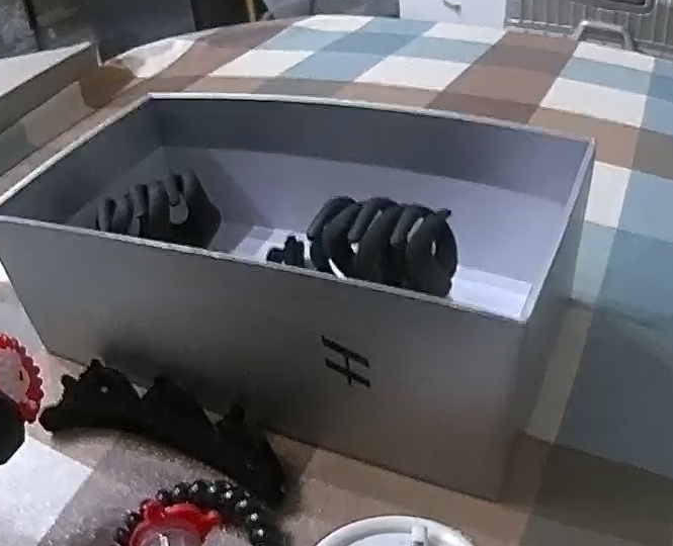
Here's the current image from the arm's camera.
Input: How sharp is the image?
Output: Somewhat soft and grainy
Input: the surface at (x=29, y=80) vs the surface at (x=106, y=506), which is further away
Output: The surface at (x=29, y=80)
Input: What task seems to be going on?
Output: Black hair clips seem to be being sorted into or out of an open box.
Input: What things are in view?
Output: A grey open box with black hair clips inside, another black clip, red and black beaded items, a round white object and a checked tablecloth.
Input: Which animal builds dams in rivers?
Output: The beaver
